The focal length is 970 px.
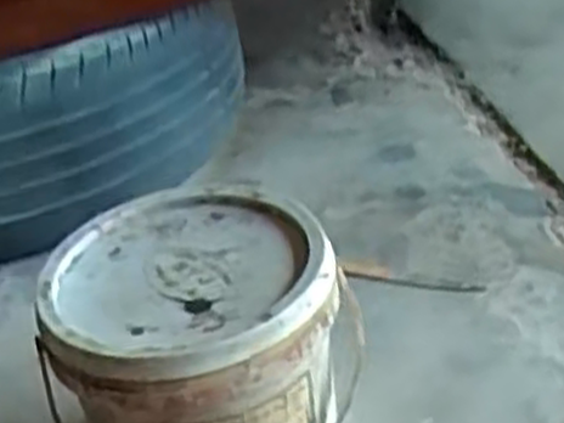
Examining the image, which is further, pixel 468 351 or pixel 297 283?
pixel 468 351

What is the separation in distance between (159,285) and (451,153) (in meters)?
0.487

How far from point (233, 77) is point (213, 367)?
0.509m

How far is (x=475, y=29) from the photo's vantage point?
129.9cm

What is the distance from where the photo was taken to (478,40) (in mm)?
1272

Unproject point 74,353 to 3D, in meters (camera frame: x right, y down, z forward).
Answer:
(-0.122, 0.084, 0.582)

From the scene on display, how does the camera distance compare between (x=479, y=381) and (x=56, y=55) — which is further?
(x=56, y=55)

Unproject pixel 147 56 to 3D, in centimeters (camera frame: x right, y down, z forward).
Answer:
(-13.0, -15.0, 95.1)

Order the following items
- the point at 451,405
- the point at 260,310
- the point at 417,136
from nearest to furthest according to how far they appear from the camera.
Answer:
1. the point at 260,310
2. the point at 451,405
3. the point at 417,136

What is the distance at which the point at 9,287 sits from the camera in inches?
37.56

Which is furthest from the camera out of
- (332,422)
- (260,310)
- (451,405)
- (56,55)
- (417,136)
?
(417,136)

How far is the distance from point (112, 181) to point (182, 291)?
390 mm

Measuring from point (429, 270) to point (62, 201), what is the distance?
1.188ft

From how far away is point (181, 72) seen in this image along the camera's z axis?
3.199 ft

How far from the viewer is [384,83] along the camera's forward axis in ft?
3.931

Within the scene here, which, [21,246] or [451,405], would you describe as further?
[21,246]

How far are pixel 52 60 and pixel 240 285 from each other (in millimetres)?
371

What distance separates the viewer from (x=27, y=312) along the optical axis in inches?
35.71

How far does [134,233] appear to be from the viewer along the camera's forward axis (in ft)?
2.253

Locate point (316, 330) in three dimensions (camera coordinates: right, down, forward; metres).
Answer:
(0.022, 0.073, 0.597)

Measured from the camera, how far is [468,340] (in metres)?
0.788

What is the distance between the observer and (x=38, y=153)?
3.073 feet

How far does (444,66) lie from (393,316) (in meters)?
0.503
